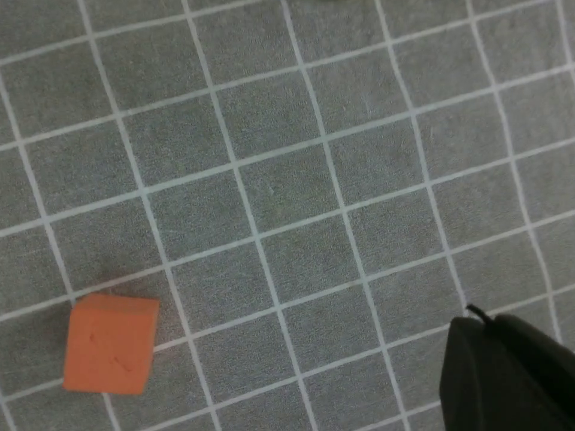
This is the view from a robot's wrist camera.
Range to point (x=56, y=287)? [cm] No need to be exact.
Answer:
27 cm
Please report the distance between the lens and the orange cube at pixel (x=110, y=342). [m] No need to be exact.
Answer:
0.24 m
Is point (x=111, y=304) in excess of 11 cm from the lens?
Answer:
yes
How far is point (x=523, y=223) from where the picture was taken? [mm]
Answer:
305 mm
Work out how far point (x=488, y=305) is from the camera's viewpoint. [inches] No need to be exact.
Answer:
12 in
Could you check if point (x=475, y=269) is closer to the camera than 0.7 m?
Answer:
yes
